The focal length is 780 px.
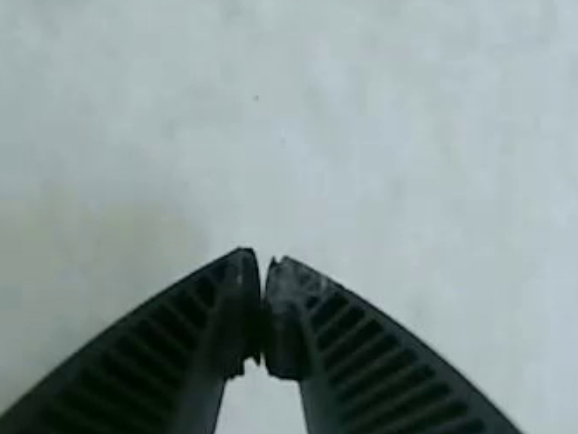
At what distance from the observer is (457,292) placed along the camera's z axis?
0.185 meters

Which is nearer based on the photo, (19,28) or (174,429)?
(174,429)

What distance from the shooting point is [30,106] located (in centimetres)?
16.5

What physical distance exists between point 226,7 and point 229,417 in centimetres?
9.1

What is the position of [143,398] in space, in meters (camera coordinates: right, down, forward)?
(-0.018, 0.023, 0.100)

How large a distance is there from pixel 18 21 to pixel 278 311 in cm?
9.1

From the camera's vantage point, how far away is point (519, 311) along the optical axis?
0.189 meters

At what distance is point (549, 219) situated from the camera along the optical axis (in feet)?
0.635

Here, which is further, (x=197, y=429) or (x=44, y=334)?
(x=44, y=334)

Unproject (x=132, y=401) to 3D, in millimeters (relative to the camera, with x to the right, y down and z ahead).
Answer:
(-19, 23, 100)

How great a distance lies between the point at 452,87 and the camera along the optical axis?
0.191 m

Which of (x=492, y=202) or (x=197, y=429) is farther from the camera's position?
(x=492, y=202)

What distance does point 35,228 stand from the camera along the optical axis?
0.535ft

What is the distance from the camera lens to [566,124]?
19.8cm

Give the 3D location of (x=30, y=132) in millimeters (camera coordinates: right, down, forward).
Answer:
(-54, -18, 165)

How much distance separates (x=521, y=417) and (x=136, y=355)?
0.112 meters

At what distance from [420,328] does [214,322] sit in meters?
0.080

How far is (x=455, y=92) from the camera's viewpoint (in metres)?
0.191

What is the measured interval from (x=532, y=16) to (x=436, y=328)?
0.085m

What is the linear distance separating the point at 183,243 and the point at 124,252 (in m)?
0.012

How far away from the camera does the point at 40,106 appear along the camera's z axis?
6.53 inches
